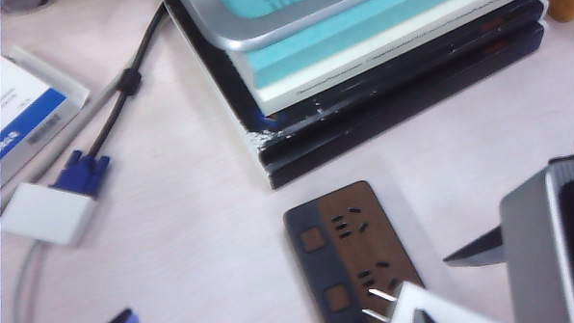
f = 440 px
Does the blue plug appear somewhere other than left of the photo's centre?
no
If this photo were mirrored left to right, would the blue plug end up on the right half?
yes
